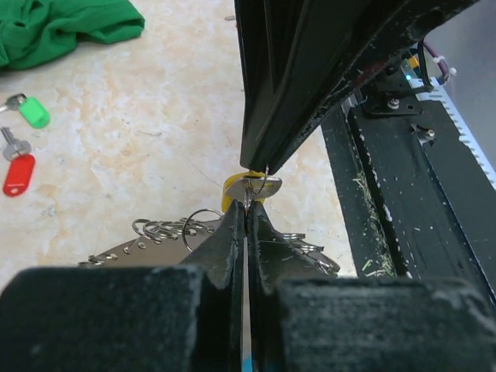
1. Suppose the robot wants the green cloth near [25, 25] dead centre in its view. Should it rotate the camera left or right?
left
2. From the camera's view, which side of the red key near [17, 179], right or left, is nearer to the gripper?
right
3. For someone behind the camera facing the same way, is the green key near [31, 109] on their left-hand side?
yes
4. Is the gripper's left side, from the camera's view, the side facing the green key near [31, 109]?
yes
5. Is a small leftward camera yaw a good way to centre the green cloth near [25, 25]?
yes
